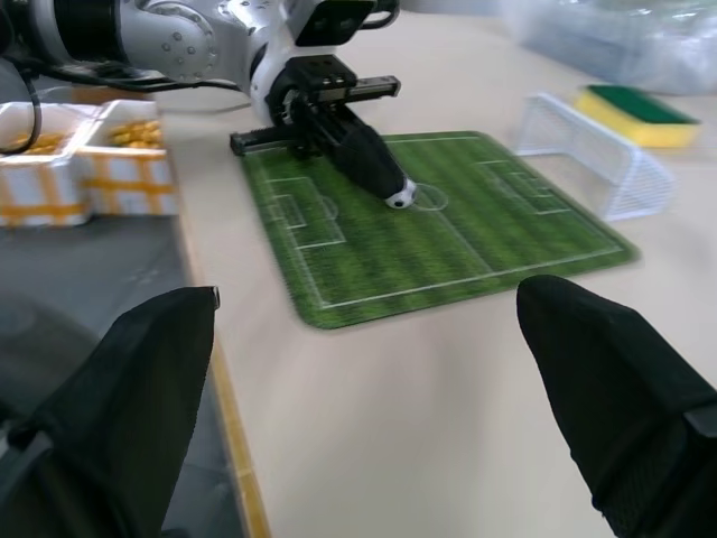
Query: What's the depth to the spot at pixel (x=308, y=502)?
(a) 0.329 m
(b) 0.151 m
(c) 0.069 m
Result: b
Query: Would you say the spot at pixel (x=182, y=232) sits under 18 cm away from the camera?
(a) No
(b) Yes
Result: a
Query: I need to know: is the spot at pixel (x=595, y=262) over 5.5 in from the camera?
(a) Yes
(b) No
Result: a
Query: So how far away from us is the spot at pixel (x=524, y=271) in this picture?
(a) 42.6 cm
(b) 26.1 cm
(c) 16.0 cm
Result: b
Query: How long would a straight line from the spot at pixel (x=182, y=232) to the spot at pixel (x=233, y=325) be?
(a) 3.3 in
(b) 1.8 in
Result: a
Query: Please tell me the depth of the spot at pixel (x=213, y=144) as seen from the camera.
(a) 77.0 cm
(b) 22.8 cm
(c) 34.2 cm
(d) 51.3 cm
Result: c
